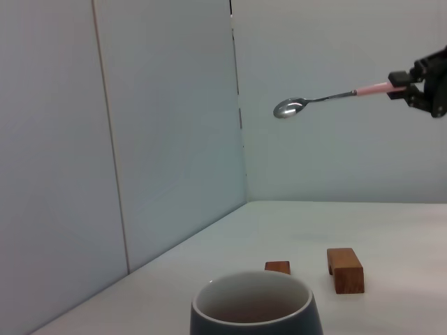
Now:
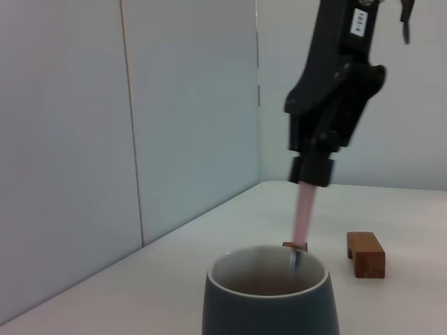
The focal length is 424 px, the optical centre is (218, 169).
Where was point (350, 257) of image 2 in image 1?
[330, 273]
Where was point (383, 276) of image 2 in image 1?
[362, 291]
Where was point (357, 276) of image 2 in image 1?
[337, 291]
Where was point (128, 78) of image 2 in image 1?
[109, 109]
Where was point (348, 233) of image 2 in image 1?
[328, 250]
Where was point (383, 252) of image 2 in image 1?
[361, 268]
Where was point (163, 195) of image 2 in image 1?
[148, 220]
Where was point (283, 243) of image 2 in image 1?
[266, 264]
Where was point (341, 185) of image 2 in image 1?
[324, 203]
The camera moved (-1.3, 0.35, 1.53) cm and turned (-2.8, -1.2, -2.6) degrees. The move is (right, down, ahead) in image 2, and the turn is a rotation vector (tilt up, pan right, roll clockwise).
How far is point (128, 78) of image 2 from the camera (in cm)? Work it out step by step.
In image 1: (109, 109)
Lens distortion: small
Corrected for the turn = (109, 109) rotated by (2.8, 1.2, 2.6) degrees = (121, 83)
Disparity in x = 121 − 128 = -7 px, too small to triangulate
Depth ≈ 54.9 cm
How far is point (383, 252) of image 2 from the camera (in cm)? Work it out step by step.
In image 1: (361, 268)
Lens distortion: small
Corrected for the turn = (361, 268) rotated by (2.8, 1.2, 2.6) degrees = (365, 254)
Disparity in x = 365 − 383 = -18 px
Pixels from centre = 365 − 218 = 147 px
Depth = (focal length × move right − pixels from centre × move ahead) ÷ disparity = (424 × (-1.3) − 147 × 1.53) ÷ (-18) = (-551.2 − 224.91) ÷ (-18) = -776.11 ÷ (-18) = 43.1 cm
